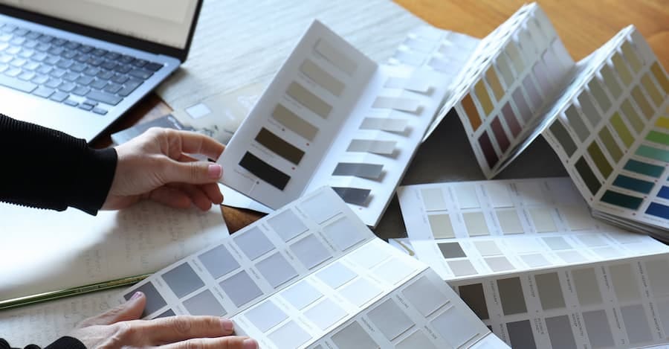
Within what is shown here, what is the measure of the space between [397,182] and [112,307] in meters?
0.39

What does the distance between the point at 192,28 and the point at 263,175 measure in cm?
33

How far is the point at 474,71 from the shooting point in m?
0.99

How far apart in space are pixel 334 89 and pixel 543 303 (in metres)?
0.44

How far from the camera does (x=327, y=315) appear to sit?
702 mm

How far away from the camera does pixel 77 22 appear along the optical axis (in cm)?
110

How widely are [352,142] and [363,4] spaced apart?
1.61 feet

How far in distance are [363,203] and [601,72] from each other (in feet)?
1.34

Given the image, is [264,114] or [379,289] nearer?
[379,289]

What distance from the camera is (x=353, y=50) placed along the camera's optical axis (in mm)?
1059

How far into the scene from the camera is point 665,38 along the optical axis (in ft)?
4.13

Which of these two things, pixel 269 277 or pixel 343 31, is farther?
pixel 343 31

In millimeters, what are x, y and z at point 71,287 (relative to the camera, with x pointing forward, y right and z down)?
(756, -297, 128)

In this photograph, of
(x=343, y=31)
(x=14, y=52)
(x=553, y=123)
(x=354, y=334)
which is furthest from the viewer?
(x=343, y=31)

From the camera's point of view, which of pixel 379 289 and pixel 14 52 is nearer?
pixel 379 289

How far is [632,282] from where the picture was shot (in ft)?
2.58

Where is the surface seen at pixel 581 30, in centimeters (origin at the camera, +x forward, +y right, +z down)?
(128, 47, -28)

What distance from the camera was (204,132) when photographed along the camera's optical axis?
39.8 inches

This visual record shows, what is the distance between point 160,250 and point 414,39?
645 mm

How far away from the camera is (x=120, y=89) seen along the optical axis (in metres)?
1.02

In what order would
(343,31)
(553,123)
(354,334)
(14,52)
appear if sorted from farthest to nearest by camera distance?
(343,31)
(14,52)
(553,123)
(354,334)

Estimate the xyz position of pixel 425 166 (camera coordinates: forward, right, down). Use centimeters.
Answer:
(97, 13, -1)

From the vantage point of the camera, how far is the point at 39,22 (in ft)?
3.66
